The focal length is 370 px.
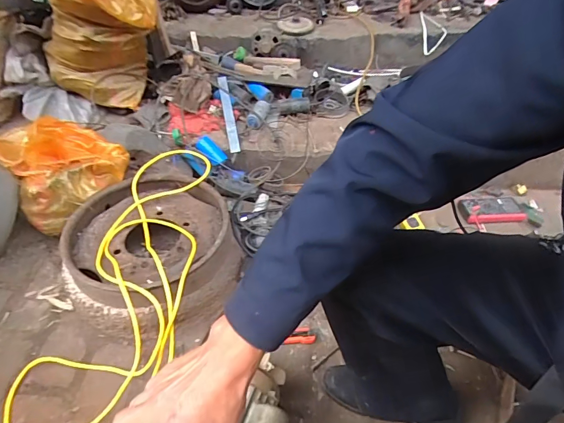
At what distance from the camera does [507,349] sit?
445 millimetres

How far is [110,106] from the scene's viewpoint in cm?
128.7

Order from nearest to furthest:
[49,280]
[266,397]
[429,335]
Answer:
1. [429,335]
2. [266,397]
3. [49,280]

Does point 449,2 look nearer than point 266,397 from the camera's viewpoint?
No

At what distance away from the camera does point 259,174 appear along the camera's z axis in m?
1.248

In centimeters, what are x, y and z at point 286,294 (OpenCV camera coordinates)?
(0.4, 7.4, 33.4)

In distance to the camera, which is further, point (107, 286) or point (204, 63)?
point (204, 63)

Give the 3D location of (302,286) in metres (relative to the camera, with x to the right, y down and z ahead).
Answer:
(0.018, 0.067, 0.335)

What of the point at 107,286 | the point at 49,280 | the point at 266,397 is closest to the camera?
the point at 266,397

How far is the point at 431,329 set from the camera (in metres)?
0.456

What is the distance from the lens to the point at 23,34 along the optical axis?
121.5 cm

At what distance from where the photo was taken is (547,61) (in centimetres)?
22.6

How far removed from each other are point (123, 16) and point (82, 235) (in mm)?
670

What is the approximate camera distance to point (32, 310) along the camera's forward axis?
936mm

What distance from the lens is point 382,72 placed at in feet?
4.743

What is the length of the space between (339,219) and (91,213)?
889mm

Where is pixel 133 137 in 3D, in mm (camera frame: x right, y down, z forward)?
(-444, -222, 1103)

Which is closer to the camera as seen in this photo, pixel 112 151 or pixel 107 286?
pixel 107 286

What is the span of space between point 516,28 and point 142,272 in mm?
852

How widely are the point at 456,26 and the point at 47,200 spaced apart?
1.605 meters

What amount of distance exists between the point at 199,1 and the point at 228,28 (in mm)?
231

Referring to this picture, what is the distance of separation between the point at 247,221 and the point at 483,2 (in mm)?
1412

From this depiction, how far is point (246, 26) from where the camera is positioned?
152.6 centimetres
